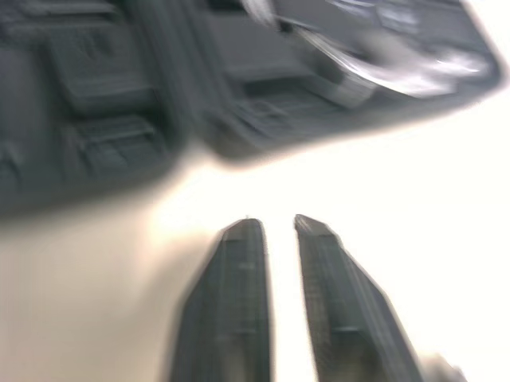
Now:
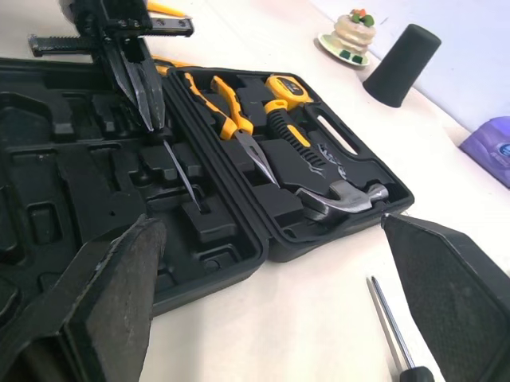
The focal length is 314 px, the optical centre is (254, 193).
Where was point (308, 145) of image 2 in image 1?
out of view
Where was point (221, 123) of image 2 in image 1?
out of view
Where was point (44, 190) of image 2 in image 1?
out of view
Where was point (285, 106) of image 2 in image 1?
out of view
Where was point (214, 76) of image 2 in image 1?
out of view
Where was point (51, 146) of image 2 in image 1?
out of view
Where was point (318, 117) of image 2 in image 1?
out of view
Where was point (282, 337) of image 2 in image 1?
hidden
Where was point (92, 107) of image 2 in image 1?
out of view
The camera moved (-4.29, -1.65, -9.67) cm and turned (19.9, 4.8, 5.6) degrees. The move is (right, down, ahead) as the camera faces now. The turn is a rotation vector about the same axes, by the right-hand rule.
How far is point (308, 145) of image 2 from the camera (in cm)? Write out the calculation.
Same point in image 1: out of view, so can't triangulate
Estimated depth ≈ 30.7 cm
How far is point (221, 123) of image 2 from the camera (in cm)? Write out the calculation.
Same point in image 1: out of view, so can't triangulate
Estimated depth ≈ 28.6 cm
